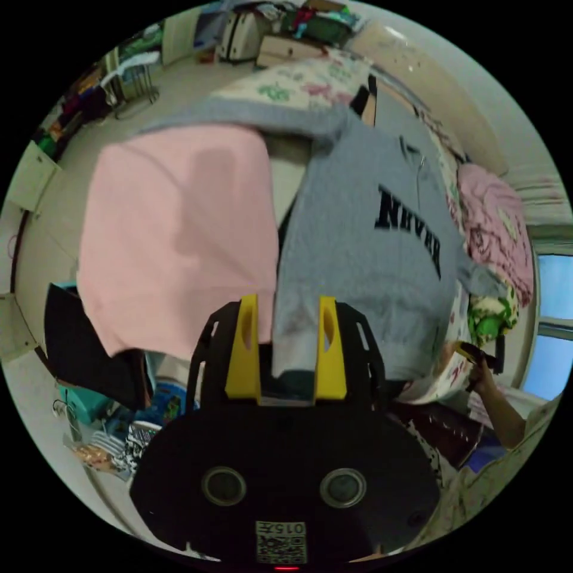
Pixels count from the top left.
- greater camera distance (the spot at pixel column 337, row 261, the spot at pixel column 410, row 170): spot at pixel column 410, row 170
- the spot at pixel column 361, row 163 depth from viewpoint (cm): 34.6
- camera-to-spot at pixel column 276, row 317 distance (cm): 28.3
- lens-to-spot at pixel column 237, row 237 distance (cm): 26.7
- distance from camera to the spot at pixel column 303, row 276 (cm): 29.8
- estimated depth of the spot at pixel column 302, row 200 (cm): 29.8
